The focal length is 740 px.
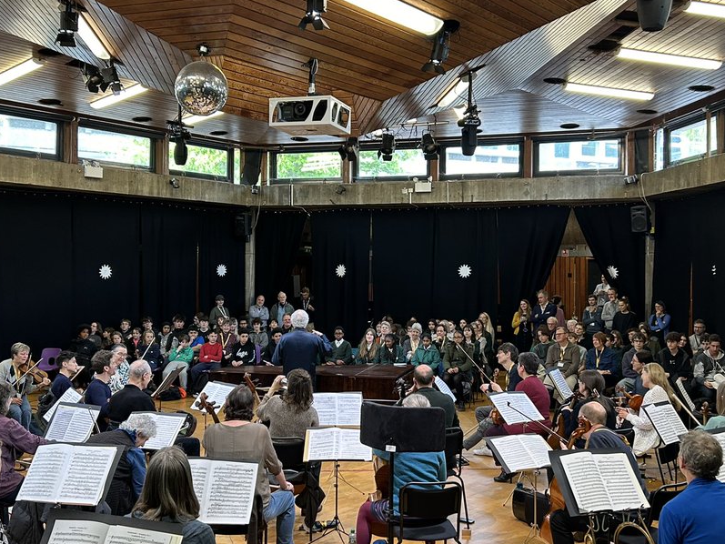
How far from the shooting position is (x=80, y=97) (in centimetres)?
1165

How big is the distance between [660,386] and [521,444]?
2.03 metres

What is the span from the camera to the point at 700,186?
1121 cm

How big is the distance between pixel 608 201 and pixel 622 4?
7383 mm

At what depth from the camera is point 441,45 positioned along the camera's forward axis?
20.9ft

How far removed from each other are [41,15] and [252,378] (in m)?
5.80

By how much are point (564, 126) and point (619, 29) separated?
5.94 m

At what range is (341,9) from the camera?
5.77 m

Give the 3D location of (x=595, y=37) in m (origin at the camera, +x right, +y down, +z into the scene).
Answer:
(2.52, -2.53, 8.00)

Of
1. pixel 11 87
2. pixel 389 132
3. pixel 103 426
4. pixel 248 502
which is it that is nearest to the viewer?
pixel 248 502

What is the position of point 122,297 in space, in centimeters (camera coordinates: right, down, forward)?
(-458, 47, 1414)

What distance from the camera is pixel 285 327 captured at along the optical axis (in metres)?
14.3

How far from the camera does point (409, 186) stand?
14.6 metres

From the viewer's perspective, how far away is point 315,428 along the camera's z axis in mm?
5633

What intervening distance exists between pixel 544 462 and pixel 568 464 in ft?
4.28

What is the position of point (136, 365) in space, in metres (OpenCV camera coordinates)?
(-1.78, 0.73, 5.86)

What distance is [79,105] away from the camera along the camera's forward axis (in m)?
12.2

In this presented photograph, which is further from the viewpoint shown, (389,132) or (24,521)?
(389,132)

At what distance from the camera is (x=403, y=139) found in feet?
49.3

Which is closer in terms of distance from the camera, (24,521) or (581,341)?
(24,521)

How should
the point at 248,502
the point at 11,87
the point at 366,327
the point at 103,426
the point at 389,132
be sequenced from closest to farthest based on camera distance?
the point at 248,502 < the point at 103,426 < the point at 11,87 < the point at 389,132 < the point at 366,327

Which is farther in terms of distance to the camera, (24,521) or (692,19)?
(692,19)

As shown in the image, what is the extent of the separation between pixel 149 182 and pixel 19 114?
8.07 feet
